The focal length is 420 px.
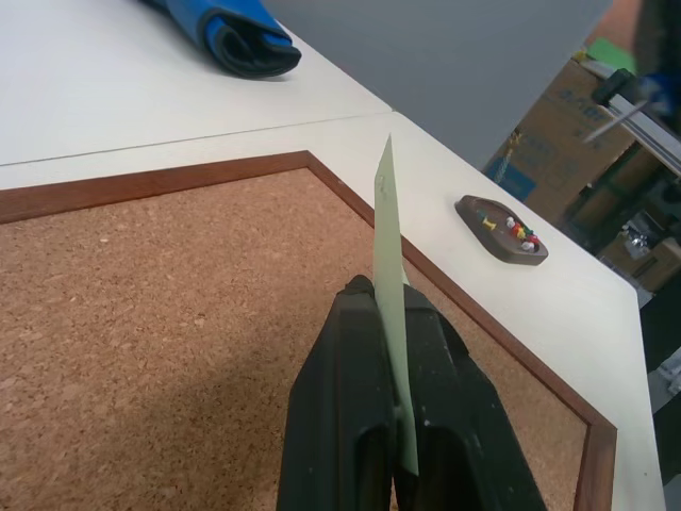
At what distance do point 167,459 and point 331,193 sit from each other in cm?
21.8

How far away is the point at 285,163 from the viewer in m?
0.309

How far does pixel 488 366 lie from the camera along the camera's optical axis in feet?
0.827

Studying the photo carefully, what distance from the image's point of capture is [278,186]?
285 mm

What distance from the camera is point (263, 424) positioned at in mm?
159

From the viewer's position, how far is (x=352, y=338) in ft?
0.224

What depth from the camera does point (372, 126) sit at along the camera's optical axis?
0.508m

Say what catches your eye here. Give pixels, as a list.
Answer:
- note [387,256]

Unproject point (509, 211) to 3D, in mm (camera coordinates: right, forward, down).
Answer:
(188, 468, -53)

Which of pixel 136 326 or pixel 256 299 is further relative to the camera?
pixel 256 299

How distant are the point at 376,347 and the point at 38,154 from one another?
234 mm

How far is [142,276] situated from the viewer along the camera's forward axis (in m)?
0.181

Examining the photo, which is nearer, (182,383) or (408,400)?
(408,400)

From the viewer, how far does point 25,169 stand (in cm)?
20.6

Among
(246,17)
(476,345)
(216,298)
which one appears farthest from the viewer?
(246,17)

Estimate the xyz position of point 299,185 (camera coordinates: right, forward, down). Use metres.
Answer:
(-0.029, 0.301, -0.052)

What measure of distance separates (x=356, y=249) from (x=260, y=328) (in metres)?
0.103

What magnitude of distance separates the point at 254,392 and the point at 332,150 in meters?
0.280
